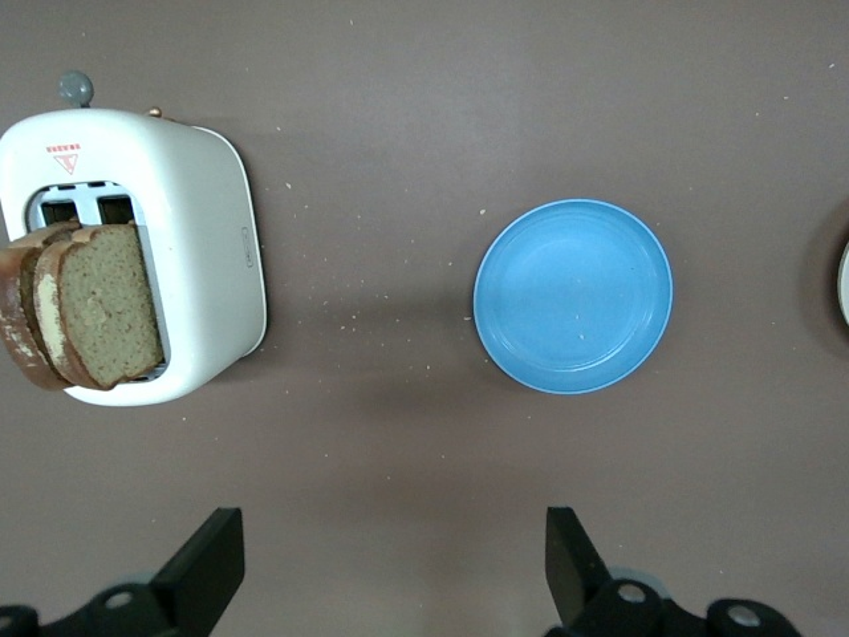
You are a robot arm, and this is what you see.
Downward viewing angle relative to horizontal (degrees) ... 76
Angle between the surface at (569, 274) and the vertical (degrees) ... 89
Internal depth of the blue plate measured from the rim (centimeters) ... 1.6
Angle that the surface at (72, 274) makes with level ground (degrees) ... 83
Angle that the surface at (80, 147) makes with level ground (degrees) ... 4
